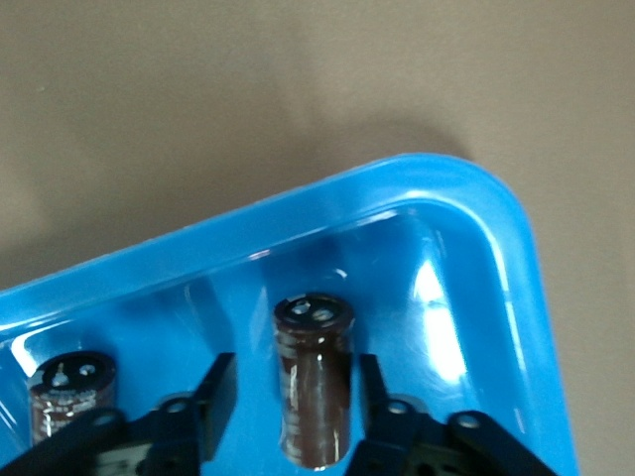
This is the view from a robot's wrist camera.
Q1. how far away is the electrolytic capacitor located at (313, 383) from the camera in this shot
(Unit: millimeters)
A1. 134 mm

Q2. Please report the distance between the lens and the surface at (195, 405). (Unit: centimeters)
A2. 11.8 cm

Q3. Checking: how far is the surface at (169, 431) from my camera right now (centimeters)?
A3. 10.2 cm

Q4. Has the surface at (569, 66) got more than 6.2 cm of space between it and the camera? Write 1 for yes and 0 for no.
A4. 1

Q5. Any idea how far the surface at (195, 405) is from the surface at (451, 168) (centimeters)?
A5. 10.3 cm

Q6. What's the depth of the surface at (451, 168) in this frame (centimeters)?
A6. 10.5 cm

